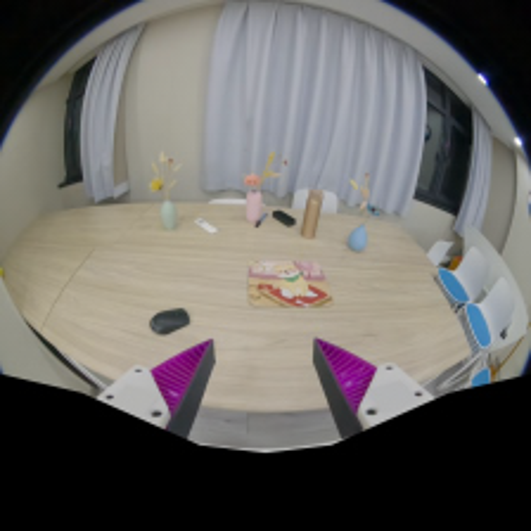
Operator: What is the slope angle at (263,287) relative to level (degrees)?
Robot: 0
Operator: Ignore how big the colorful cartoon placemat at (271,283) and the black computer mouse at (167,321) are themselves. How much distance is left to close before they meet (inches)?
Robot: 7.1
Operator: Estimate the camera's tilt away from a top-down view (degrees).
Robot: 51
